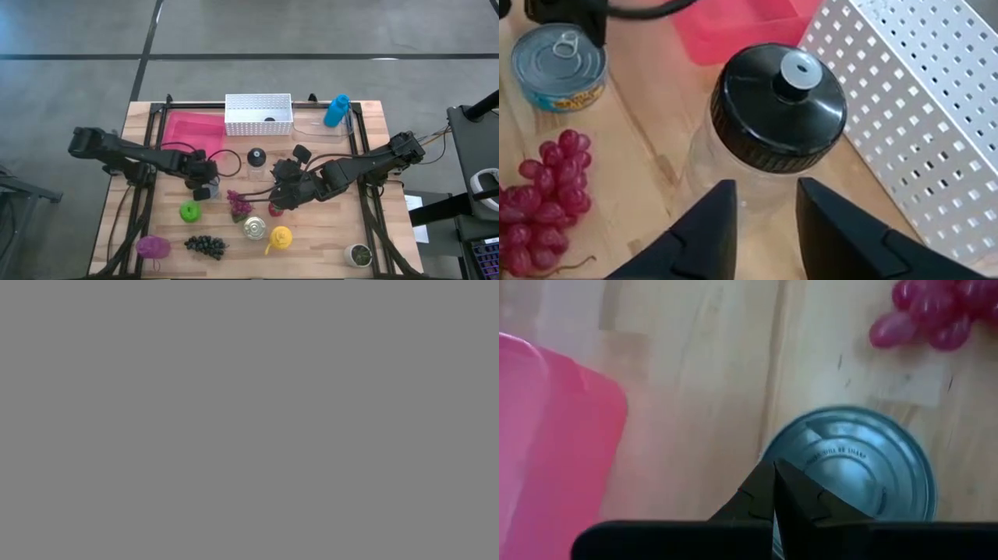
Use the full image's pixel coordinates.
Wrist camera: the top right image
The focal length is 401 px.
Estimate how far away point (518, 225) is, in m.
0.288
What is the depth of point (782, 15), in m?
0.524
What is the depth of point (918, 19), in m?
0.470
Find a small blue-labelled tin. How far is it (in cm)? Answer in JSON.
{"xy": [558, 68], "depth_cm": 36.8}
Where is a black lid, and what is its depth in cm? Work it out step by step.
Location: (778, 100)
Opposite edges: (717, 84), (841, 134)
Span in pixels = √((841 - 717)² + (134 - 84)²) = 134 px
Physical span ≈ 6.4 cm
Depth = focal length · physical span / span in pixels = 401 · 6.4 / 134 = 19.2 cm
